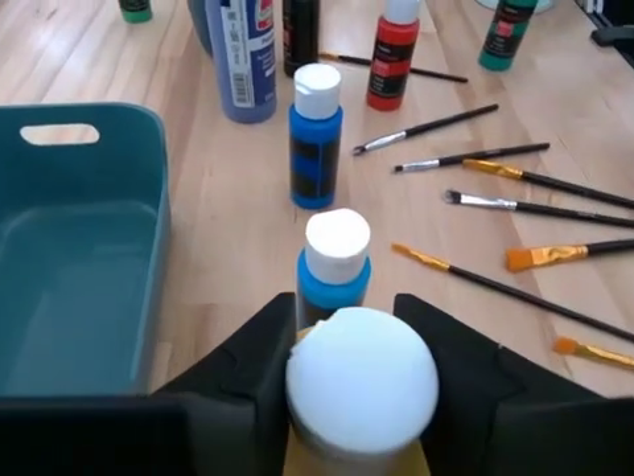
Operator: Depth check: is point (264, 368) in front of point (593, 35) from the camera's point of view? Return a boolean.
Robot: True
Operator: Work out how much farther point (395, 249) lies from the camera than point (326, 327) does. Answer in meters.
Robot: About 0.216m further away.
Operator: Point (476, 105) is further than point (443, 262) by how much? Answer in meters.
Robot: I'd say 0.117m.
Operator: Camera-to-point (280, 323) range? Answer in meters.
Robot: The camera is 0.086m from point (280, 323).
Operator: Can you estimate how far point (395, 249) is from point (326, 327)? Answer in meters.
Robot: I'd say 0.223m.
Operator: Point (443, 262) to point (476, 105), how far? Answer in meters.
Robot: The distance is about 0.194m.
